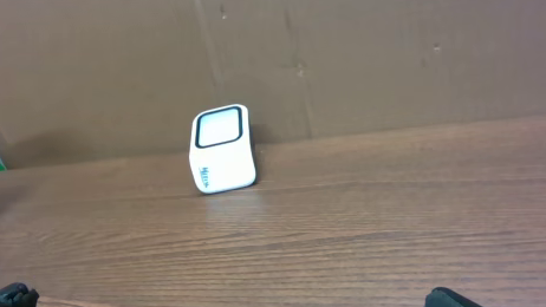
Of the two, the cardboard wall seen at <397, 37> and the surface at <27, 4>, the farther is the surface at <27, 4>.
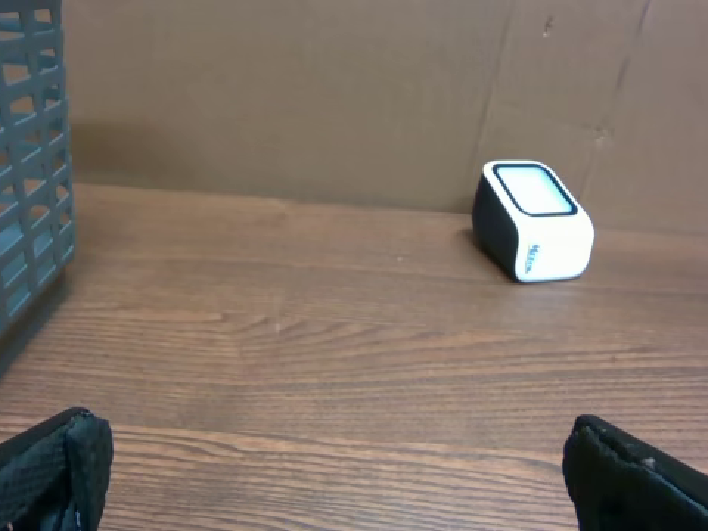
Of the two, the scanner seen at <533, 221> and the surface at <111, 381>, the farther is the scanner seen at <533, 221>.
